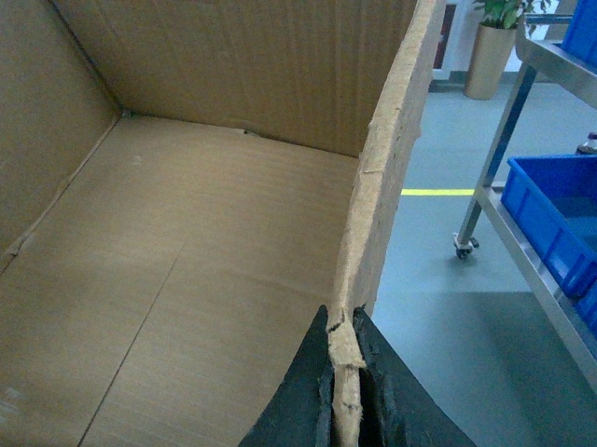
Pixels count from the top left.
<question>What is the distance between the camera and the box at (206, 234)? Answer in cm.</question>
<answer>30.0</answer>
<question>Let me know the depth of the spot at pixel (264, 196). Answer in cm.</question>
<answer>31.5</answer>
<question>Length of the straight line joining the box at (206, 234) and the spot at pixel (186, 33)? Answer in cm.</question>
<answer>15.0</answer>
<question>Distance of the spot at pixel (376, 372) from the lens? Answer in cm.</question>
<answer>7.1</answer>
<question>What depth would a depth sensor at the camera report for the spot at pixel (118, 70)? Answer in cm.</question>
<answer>32.7</answer>
